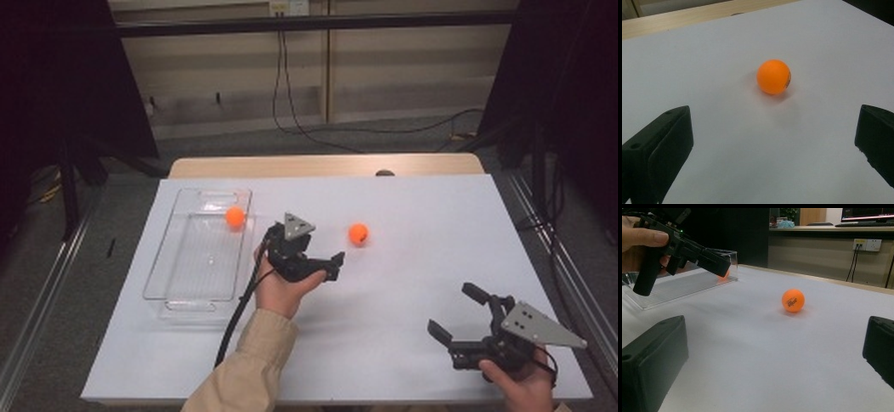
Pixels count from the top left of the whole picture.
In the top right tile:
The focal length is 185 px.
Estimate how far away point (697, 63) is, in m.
0.247
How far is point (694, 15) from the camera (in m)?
0.359
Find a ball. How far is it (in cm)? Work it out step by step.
Position in the image: (772, 76)
Edges: (773, 59), (773, 95)
Size in the image = 95 - 59 = 36 px
Physical size: about 4.0 cm
Depth = focal length * physical size / size in the image = 185 * 4.0 / 36 = 20.6 cm
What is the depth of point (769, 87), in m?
0.208
